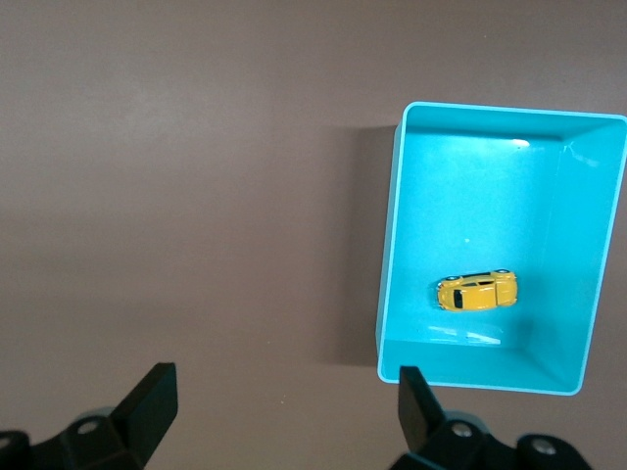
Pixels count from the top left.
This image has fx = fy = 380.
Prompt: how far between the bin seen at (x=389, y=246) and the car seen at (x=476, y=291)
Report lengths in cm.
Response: Approximately 14.5 centimetres

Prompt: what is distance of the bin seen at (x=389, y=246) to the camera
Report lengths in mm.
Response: Approximately 443 millimetres

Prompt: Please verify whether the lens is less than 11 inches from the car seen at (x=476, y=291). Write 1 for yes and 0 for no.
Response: 0

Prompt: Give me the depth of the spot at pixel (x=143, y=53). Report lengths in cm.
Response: Approximately 48.8 centimetres

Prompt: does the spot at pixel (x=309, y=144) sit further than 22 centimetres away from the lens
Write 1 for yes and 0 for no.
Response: 1

